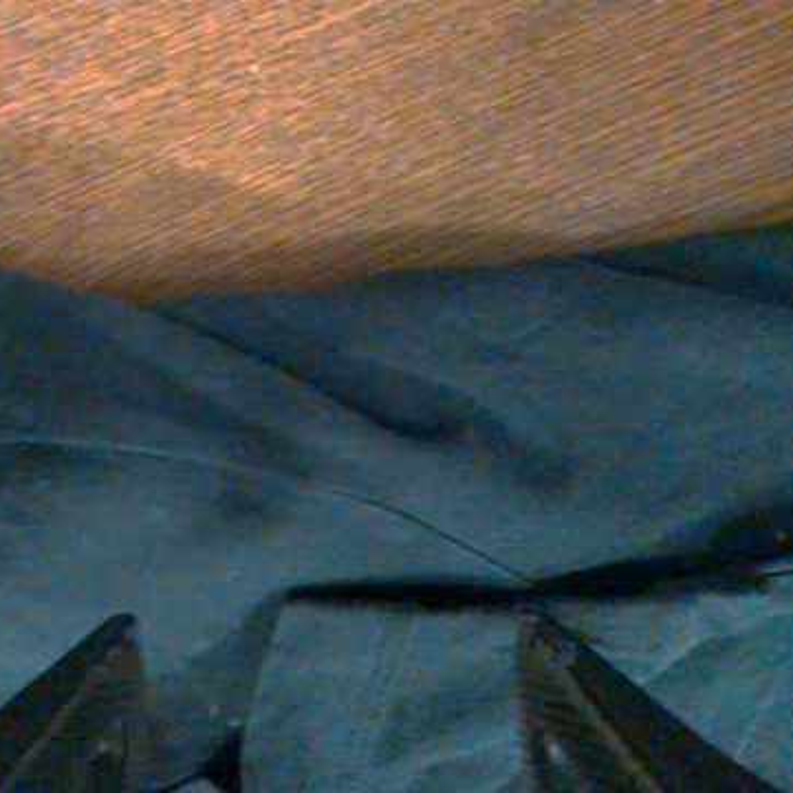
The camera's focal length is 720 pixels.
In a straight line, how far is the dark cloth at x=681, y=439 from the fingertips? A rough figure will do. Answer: 0.09 meters.
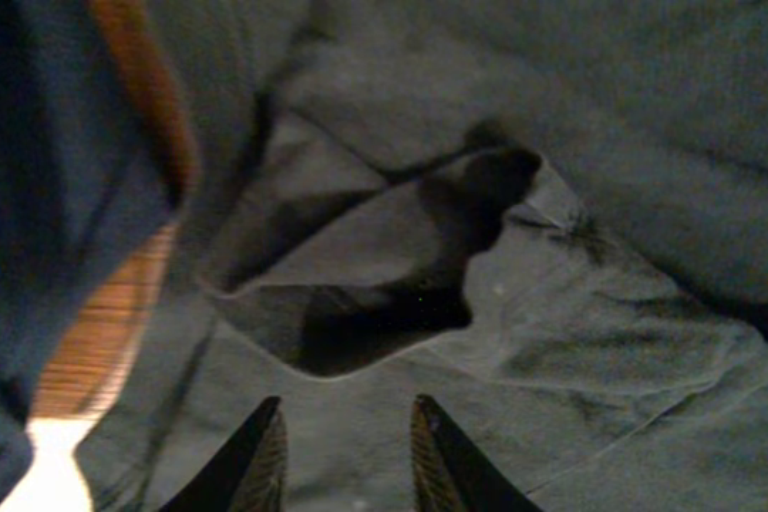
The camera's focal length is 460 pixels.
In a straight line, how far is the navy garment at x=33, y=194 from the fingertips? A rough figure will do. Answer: 0.09 meters.
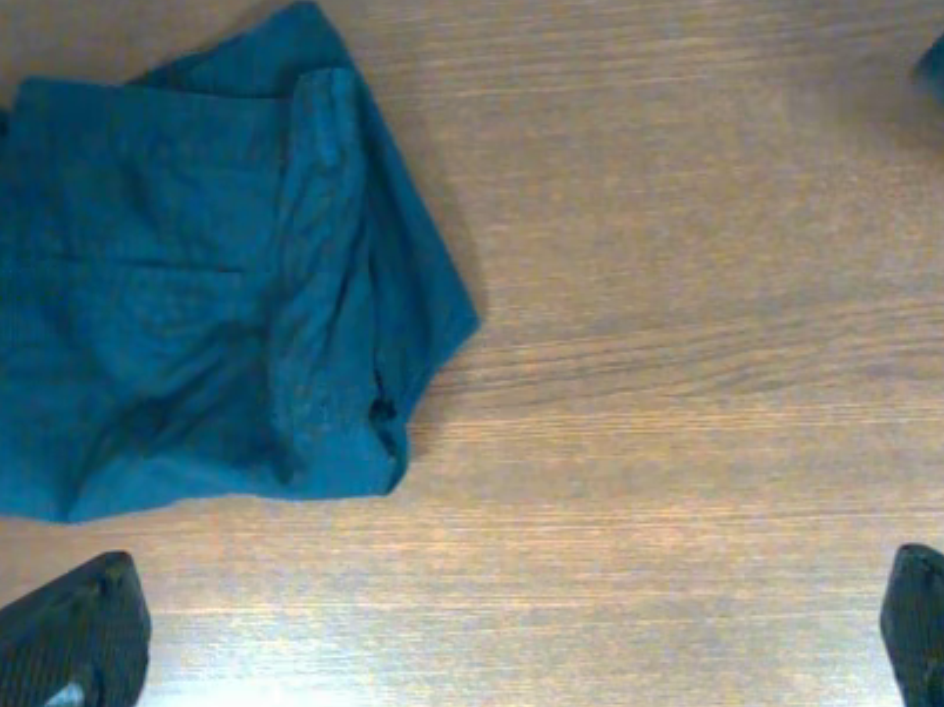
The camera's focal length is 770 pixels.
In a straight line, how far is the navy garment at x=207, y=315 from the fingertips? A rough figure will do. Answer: 0.35 meters.
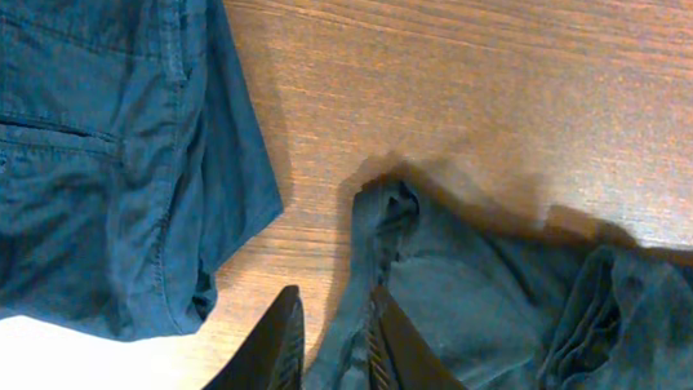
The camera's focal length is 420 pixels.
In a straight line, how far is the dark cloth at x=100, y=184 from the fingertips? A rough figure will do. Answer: 0.23 meters.
